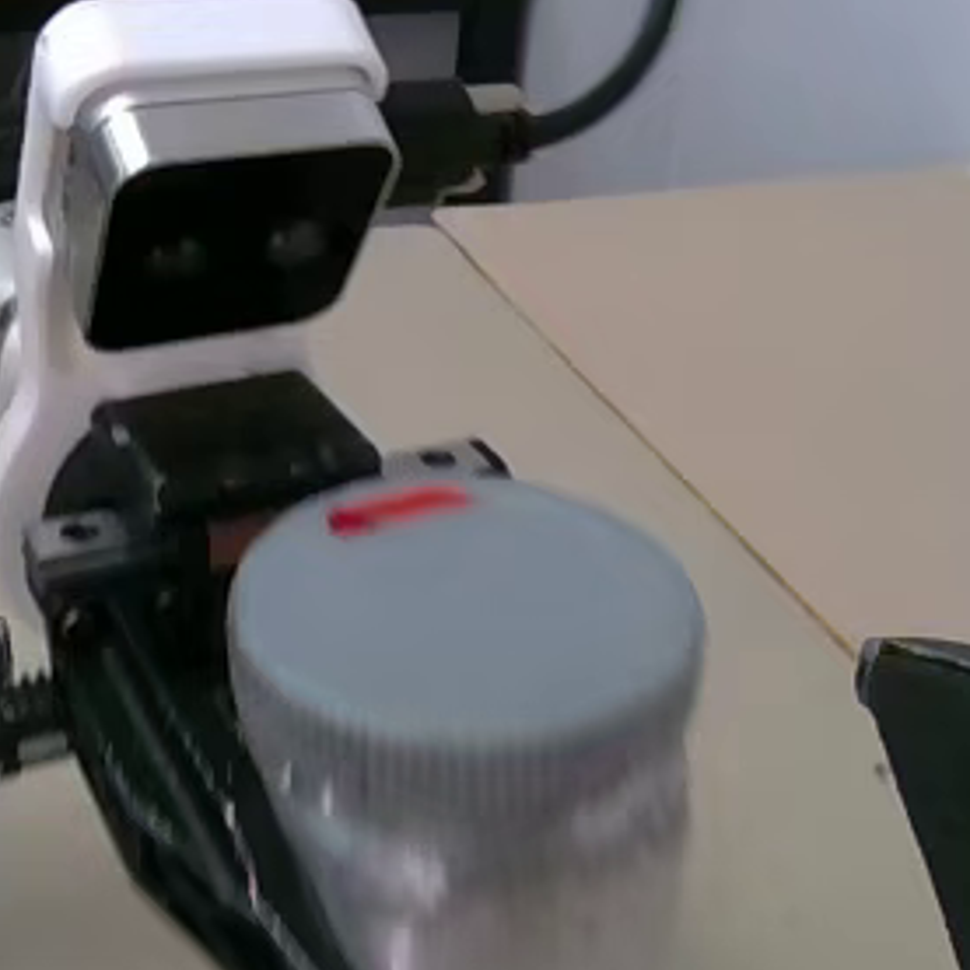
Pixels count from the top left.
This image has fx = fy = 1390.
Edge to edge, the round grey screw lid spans 1.7 inches.
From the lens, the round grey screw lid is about 5.0 inches away.
